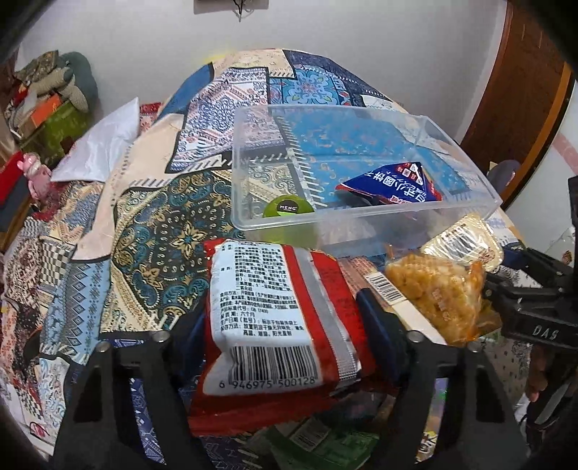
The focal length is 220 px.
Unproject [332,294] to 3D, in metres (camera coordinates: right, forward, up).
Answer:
(0.020, 0.099, -0.028)

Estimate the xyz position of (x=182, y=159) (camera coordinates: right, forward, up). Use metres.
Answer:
(-0.152, 0.279, 0.106)

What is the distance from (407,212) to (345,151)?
17.9 centimetres

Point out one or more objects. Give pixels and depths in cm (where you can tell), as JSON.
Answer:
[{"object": "small green round tub", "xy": [288, 209], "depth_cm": 16.4}, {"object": "clear plastic bin", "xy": [361, 216]}]

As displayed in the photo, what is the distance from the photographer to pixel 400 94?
4.201 ft

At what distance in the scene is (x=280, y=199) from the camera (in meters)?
0.169

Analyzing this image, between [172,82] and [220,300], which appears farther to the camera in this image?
[172,82]

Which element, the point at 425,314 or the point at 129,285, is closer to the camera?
the point at 425,314

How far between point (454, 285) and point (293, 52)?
0.667 metres

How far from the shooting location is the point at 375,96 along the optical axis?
0.479 m

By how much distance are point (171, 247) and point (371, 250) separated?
18.1 centimetres

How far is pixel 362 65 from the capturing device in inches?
42.78

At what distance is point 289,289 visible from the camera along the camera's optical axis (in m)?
0.094

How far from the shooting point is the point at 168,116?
1.102 ft

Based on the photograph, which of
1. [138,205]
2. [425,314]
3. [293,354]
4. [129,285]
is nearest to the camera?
[293,354]

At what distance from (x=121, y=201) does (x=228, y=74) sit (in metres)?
0.355

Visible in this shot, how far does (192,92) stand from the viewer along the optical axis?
0.422 meters

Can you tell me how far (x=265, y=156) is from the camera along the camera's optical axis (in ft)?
0.867
